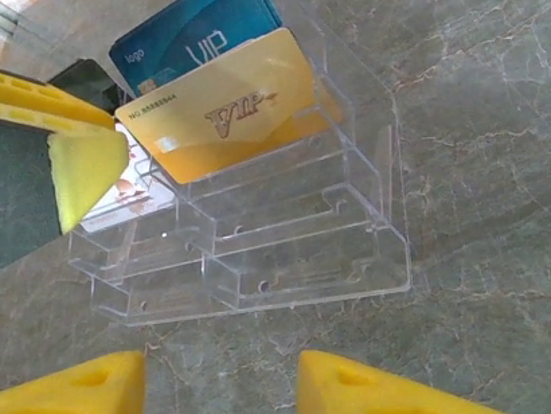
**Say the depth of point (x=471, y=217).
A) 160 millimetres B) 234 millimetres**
B) 234 millimetres

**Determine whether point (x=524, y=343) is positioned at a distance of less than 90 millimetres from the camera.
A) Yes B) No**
B) No

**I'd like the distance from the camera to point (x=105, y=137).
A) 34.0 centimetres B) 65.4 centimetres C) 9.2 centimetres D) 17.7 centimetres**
D) 17.7 centimetres

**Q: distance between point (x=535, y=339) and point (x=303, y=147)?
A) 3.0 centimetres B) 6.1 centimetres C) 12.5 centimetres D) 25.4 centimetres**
C) 12.5 centimetres

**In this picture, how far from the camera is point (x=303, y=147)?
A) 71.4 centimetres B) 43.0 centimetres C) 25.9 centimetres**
C) 25.9 centimetres

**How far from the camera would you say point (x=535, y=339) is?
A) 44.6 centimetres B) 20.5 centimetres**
B) 20.5 centimetres

